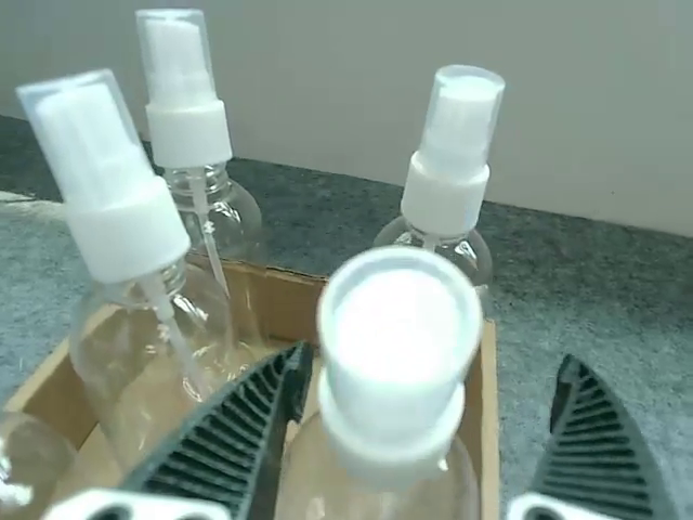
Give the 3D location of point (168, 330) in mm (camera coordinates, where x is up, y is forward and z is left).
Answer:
(-18, 124, 48)

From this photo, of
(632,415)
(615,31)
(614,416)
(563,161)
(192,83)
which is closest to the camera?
(614,416)

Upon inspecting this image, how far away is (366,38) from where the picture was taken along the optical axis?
0.301 meters

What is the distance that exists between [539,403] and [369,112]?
210 millimetres

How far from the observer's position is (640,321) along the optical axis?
26.7 cm

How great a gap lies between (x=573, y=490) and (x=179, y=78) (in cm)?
13.5

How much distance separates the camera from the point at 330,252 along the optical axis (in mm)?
291

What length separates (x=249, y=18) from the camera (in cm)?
30.8

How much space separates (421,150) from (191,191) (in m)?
0.073

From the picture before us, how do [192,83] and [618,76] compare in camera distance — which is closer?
[192,83]

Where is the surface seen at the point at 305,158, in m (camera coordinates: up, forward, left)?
(0.075, 0.360, 0.039)

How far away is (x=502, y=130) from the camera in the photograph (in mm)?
318

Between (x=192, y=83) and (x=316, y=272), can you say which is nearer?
(x=192, y=83)

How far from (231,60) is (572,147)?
231mm

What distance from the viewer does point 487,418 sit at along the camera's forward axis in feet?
0.535

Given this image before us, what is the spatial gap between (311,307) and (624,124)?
226 millimetres

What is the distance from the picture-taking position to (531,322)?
0.850 feet

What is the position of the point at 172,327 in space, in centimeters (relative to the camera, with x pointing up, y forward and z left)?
(-1.7, 12.4, 4.7)

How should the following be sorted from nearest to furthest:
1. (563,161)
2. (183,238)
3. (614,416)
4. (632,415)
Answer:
(614,416) → (183,238) → (632,415) → (563,161)

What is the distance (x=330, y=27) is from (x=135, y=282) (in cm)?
24.4

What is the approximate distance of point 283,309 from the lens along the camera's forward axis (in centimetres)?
22.3

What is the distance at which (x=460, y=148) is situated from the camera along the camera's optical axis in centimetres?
12.4

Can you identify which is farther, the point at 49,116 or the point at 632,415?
the point at 632,415
